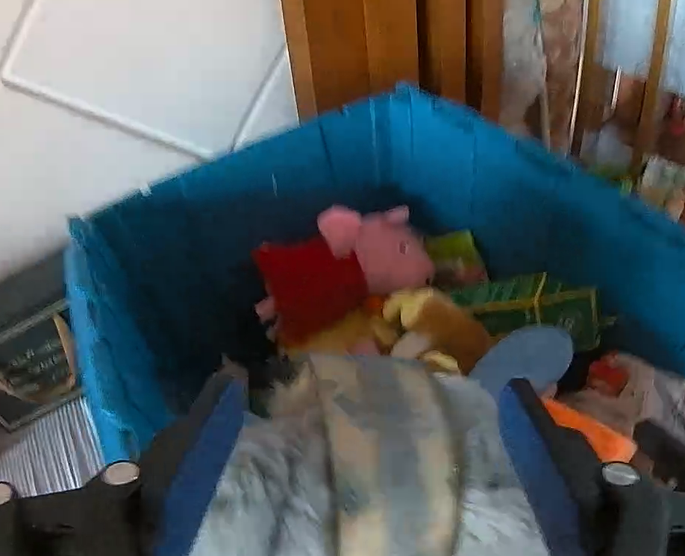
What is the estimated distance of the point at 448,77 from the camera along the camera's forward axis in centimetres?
80.2

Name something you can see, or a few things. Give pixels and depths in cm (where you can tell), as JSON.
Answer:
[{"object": "blue bin", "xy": [189, 236], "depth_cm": 46.0}, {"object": "grey furry plush toy", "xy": [360, 496]}]

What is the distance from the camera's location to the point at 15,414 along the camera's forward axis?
1.748 ft

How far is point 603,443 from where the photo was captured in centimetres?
20.2

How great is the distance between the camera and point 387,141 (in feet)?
1.75

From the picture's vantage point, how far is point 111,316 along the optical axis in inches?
12.21

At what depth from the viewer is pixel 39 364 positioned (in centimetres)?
51.7

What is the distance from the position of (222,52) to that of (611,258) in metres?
0.62

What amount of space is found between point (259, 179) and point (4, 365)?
430 millimetres

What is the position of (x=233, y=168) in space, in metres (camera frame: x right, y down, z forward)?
(-0.112, -0.112, 0.453)

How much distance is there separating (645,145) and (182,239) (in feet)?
4.21

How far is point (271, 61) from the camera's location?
0.71 meters

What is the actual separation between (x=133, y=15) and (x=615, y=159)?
1.39 m

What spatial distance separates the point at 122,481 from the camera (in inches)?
2.92

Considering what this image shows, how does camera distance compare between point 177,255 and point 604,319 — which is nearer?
point 604,319

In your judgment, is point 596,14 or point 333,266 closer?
point 333,266

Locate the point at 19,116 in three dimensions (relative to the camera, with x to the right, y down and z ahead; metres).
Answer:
(-0.444, -0.213, 0.483)

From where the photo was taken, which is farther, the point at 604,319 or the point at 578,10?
the point at 578,10
